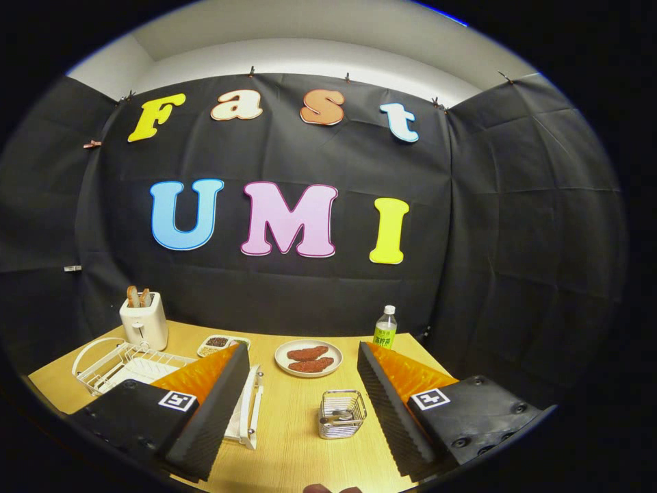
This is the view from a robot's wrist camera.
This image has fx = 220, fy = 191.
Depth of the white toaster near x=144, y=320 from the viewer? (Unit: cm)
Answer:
41.2
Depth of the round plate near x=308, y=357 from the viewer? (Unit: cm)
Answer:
56.0
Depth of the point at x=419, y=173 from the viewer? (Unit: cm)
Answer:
90.2
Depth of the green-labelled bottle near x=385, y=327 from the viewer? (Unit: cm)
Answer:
55.3
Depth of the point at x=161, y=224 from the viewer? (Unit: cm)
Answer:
65.5
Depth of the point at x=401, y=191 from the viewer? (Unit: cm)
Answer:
88.1
